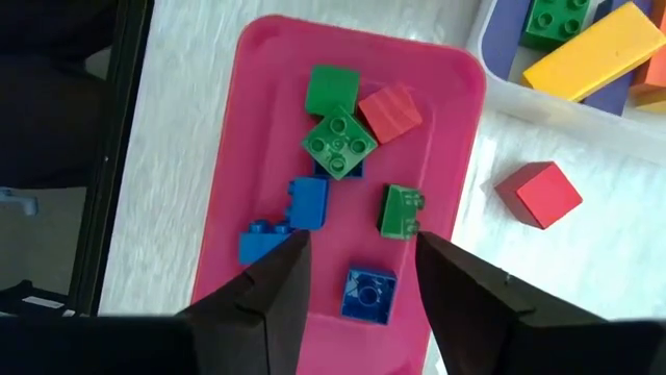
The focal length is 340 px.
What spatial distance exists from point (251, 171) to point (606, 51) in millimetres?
221

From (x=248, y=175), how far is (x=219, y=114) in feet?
0.18

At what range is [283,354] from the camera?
70 millimetres

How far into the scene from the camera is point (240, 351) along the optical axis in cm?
4.7

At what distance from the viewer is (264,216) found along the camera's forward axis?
9.76 inches

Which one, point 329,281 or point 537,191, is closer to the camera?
point 537,191

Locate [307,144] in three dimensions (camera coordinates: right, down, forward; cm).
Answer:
(-1.4, -2.6, 19.5)

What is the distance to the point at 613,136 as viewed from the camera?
0.20m

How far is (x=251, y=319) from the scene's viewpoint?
5.4cm

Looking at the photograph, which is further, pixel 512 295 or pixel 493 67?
pixel 493 67

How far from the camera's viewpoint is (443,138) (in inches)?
8.50

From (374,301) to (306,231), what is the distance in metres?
0.14

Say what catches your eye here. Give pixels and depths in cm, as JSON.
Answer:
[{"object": "red tray", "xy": [255, 156], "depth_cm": 23.6}]

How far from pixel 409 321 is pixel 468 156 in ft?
0.35

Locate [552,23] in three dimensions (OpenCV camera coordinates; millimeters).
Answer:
(134, -101, 204)

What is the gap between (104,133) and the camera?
0.827 ft

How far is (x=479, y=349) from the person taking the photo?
0.07 meters

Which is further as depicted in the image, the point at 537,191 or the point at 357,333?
the point at 357,333
